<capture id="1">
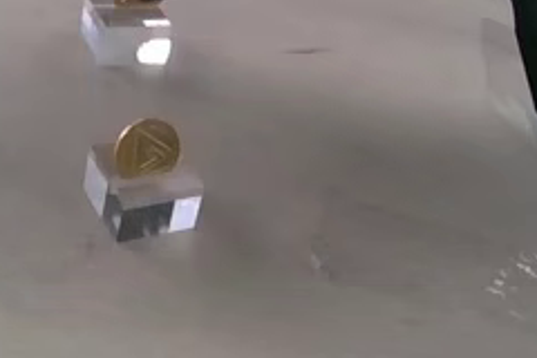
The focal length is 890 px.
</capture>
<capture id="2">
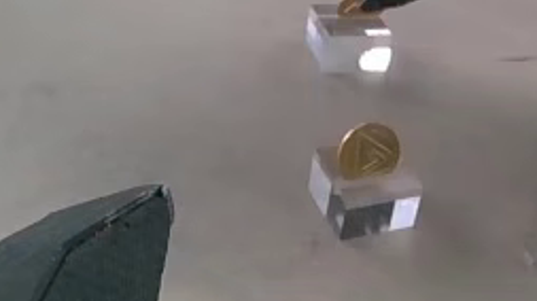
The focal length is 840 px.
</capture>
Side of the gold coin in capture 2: right.
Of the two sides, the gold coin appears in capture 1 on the left.
